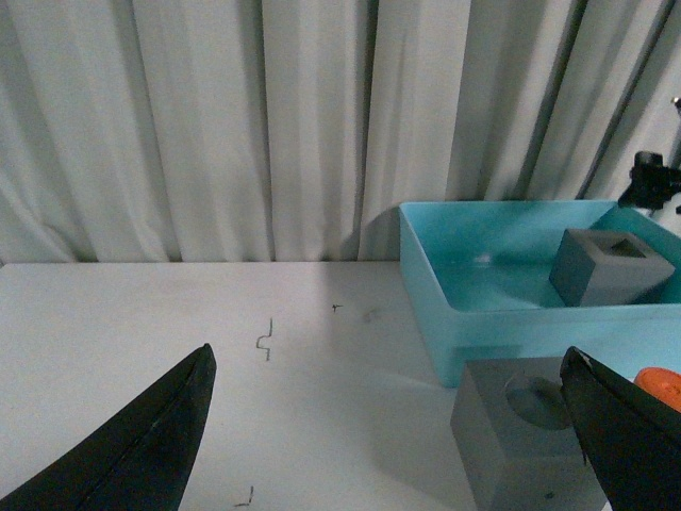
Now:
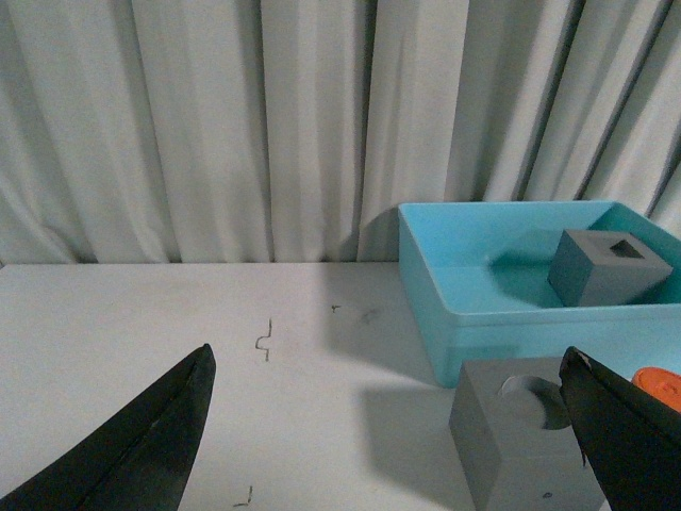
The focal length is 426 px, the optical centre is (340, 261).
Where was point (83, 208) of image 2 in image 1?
[83, 206]
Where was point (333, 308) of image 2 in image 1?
[334, 307]
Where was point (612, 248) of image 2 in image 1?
[613, 247]
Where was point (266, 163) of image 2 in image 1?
[267, 161]
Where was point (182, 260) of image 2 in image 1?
[182, 259]
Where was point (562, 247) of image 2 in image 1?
[563, 246]
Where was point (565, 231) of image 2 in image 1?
[567, 230]
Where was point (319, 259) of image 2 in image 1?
[320, 258]
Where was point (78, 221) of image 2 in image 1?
[78, 220]
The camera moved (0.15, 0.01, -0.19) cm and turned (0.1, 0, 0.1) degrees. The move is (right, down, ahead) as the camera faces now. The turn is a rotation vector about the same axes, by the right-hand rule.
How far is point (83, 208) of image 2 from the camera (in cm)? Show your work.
Match in image 1: (83, 206)
Lens distortion: small
Corrected for the turn = (83, 206) rotated by (-0.1, 0, -0.1) degrees = (83, 207)
Disparity in y = 207 − 208 = -1 px, too small to triangulate
Depth by eye ≈ 55.8 cm
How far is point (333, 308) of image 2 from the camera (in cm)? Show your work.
Match in image 1: (334, 307)
Lens distortion: small
Corrected for the turn = (334, 307) rotated by (-0.1, 0, -0.1) degrees = (334, 308)
Disparity in x = 334 − 333 = 1 px, too small to triangulate
Depth by eye ≈ 54.2 cm
